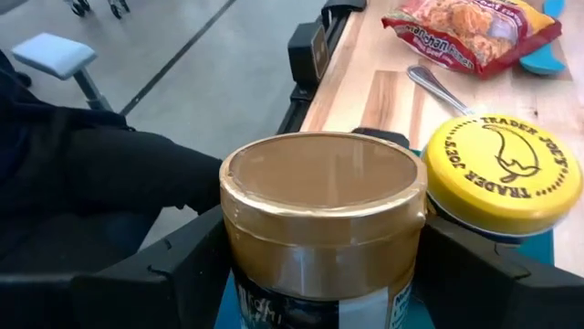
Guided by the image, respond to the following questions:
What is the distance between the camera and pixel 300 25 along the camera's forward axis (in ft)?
1.00

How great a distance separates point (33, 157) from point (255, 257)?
0.65m

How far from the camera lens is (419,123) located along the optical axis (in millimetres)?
266

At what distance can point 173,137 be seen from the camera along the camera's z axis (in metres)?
1.62

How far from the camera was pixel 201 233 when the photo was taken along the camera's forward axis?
0.255 ft

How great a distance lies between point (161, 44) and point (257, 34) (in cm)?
79.6

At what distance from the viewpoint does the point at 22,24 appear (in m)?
3.00

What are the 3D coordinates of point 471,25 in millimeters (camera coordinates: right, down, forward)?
(165, -130, 271)

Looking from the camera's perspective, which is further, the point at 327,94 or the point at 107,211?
the point at 107,211

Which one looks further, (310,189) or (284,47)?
(284,47)

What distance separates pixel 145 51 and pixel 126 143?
2.06m

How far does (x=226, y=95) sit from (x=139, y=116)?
55.0 cm

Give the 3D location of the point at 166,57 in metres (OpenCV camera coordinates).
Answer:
(-0.940, -0.812, 2.207)

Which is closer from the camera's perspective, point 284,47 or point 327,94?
point 327,94

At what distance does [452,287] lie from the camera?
0.07 meters

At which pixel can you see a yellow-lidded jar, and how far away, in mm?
(502, 174), 97 mm

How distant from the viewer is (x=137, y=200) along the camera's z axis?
0.62m

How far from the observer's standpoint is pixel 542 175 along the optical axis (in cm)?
9.6
